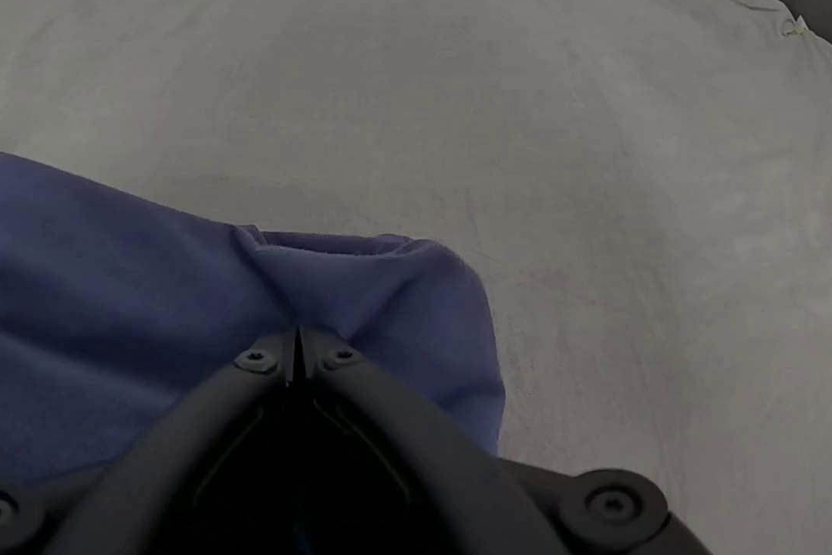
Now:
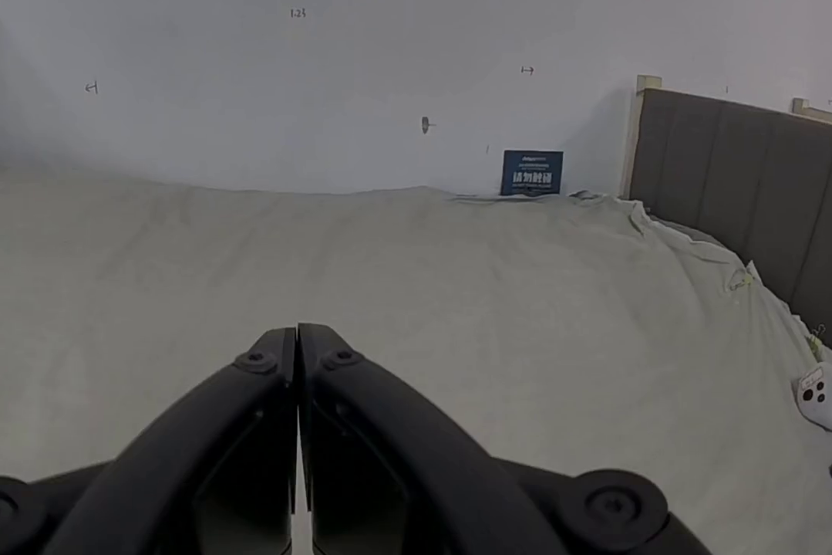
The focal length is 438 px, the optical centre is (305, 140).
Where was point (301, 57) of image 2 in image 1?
out of view
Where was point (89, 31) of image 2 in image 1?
out of view
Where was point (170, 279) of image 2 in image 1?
out of view
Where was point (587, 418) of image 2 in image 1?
[671, 64]
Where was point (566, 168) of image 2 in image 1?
out of view
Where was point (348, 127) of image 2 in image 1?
out of view
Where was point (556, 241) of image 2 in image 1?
out of view
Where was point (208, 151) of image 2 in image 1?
out of view
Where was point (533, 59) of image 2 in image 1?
out of view
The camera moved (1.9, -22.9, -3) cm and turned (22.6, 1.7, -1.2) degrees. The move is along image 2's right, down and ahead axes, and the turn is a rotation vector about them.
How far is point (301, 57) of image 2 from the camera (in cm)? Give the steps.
Same point in image 1: out of view, so can't triangulate
Depth by eye ~ 114.6 cm
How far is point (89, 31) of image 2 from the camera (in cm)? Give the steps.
Same point in image 1: out of view, so can't triangulate
Depth by eye ~ 122.1 cm
